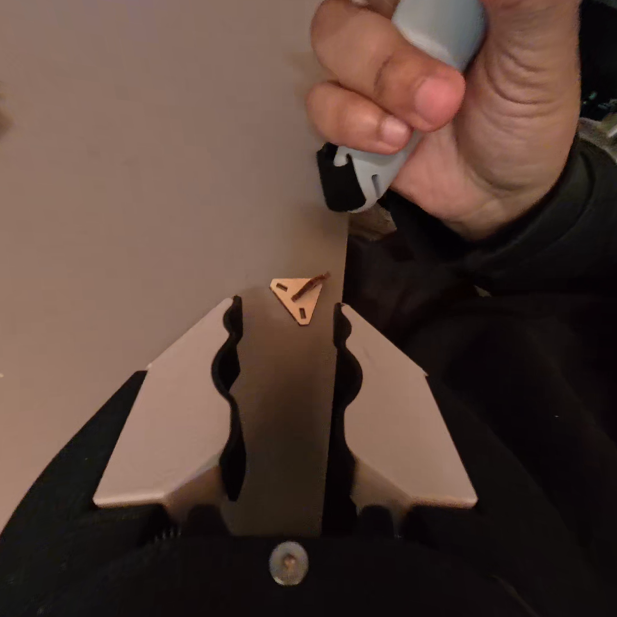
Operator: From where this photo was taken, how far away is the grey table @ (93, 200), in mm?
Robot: 158 mm
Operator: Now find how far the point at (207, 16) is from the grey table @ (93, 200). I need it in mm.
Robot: 171 mm
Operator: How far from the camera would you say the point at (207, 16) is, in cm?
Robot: 24.1 cm
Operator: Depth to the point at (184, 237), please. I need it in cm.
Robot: 16.9 cm
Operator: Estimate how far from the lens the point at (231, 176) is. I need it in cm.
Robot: 19.5 cm
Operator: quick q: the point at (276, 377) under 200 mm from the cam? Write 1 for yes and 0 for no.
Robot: 1
